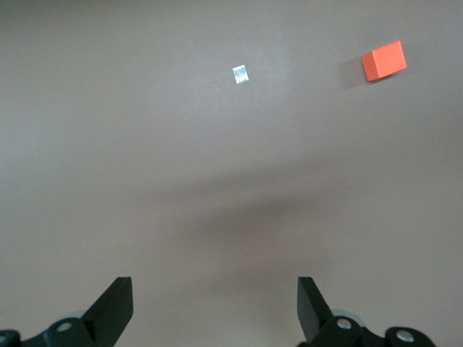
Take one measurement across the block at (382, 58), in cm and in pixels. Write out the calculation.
Physical size: about 5.0 cm
Edge pixels: (379, 47), (388, 74)
Size in the image = sqrt((388 - 379)^2 + (74 - 47)^2) = 28 px
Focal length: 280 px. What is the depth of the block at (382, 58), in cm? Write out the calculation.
Depth = focal length * physical size / size in the image = 280 * 5.0 / 28 = 50.0 cm
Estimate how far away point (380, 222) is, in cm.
58.6
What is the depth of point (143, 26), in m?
0.523
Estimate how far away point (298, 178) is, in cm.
57.3
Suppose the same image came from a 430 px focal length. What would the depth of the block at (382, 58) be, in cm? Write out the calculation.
Depth = focal length * physical size / size in the image = 430 * 5.0 / 28 = 76.8 cm
